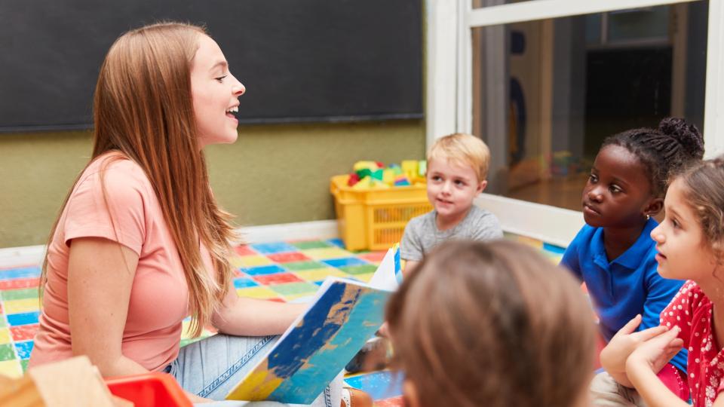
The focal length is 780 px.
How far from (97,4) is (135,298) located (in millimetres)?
2360

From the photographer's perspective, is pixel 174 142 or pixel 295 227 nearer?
pixel 174 142

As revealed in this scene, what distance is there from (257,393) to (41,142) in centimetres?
251

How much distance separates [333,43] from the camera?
12.2ft

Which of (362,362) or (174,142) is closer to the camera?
(174,142)

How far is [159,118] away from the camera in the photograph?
4.47ft

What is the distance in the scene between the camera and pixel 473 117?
3.79m

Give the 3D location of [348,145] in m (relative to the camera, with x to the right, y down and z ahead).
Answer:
(-0.07, -0.29, 3.86)

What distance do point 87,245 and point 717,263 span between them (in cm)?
100

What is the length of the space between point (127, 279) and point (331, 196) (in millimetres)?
2684

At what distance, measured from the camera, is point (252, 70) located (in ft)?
11.7

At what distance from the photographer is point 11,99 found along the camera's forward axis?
10.5 feet

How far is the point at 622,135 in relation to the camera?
72.7 inches

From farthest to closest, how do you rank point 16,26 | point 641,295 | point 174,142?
1. point 16,26
2. point 641,295
3. point 174,142

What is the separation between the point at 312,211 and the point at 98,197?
2644 millimetres

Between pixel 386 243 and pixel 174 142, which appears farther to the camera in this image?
pixel 386 243

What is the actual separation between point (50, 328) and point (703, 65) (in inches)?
88.4

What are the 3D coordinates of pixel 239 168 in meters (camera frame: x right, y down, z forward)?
(-0.58, -0.17, 3.68)

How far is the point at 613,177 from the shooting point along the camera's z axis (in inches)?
71.4

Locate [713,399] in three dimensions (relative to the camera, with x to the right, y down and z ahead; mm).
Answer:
(579, 323, 1282)

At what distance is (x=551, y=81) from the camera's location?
3561 mm

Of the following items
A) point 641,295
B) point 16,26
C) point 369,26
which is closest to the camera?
point 641,295

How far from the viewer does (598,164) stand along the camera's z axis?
184 cm
